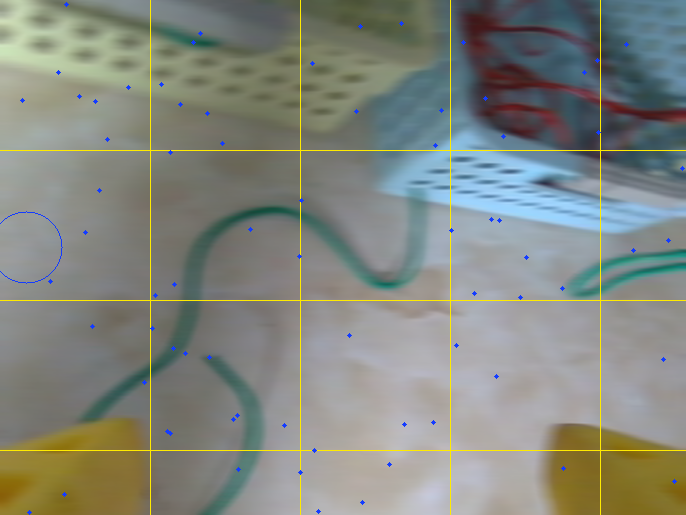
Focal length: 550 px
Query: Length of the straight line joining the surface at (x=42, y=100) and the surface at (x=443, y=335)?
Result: 21.3 cm
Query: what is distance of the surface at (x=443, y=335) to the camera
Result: 28.0 cm
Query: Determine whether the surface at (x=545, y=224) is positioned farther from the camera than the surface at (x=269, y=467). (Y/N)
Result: Y
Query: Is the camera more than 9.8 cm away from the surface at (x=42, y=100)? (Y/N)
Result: Y
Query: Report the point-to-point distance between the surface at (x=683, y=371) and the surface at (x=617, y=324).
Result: 6.6 cm
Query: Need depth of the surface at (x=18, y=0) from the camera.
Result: 17.7 cm
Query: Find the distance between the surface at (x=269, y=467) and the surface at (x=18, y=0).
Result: 19.2 cm
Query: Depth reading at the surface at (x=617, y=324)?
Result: 34.6 cm
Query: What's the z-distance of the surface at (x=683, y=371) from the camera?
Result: 36.3 cm
